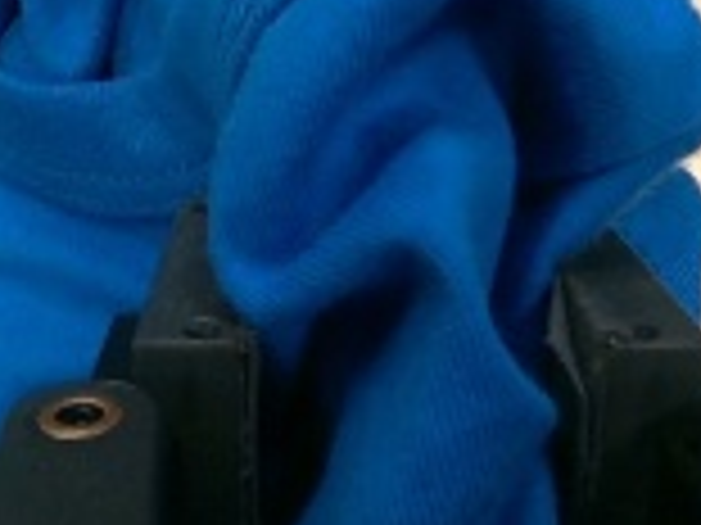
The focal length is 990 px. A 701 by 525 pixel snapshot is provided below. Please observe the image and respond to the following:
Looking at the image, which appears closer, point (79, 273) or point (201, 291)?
point (201, 291)

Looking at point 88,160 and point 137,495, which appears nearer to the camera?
point 137,495

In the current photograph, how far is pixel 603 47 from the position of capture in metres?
0.078

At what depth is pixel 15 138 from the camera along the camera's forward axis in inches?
4.28

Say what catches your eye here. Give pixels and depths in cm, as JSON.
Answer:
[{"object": "bunched blue shirt", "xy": [336, 128], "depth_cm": 7.5}]

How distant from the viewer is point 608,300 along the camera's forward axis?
0.084 m

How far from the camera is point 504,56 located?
8.1 cm

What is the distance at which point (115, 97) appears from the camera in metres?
0.095

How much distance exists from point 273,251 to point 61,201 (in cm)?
4.4

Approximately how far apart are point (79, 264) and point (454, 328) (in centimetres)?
5.5

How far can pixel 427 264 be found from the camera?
76mm

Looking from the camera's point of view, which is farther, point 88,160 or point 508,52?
point 88,160

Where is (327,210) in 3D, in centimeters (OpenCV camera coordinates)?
(-0.2, -0.4, 7.8)

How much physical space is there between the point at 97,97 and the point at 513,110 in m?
0.041

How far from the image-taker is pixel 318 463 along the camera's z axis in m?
0.086

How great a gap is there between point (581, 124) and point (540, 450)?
0.028 metres

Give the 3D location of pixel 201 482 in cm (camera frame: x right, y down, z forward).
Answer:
(-1.2, 1.8, 7.9)

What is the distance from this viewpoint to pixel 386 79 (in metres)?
0.075
